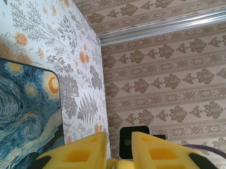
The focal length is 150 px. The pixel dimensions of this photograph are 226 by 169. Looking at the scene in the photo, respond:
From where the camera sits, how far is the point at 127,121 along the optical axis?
0.658 m

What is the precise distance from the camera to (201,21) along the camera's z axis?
0.649 metres

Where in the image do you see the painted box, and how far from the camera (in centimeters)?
[19, 106], 12.8 centimeters

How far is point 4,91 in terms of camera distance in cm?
11.7

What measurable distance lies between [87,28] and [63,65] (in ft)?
0.849

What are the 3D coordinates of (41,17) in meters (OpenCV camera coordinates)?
(-0.142, -0.135, 0.301)

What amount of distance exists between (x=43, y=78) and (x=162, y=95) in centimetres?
56.4

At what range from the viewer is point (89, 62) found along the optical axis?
52.3 centimetres

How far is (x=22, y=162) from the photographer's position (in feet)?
0.406

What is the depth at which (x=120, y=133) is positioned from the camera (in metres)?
0.202

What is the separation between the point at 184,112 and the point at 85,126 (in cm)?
41.5

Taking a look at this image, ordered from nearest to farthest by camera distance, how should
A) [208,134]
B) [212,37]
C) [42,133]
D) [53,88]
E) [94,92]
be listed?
[42,133], [53,88], [94,92], [208,134], [212,37]

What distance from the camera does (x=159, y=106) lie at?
63.8 cm

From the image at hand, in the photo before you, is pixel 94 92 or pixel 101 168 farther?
pixel 94 92

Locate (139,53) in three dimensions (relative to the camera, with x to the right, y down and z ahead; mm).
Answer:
(126, -148, 708)

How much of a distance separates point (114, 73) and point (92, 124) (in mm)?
314

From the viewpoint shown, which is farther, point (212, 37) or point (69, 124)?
point (212, 37)

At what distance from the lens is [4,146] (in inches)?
4.38
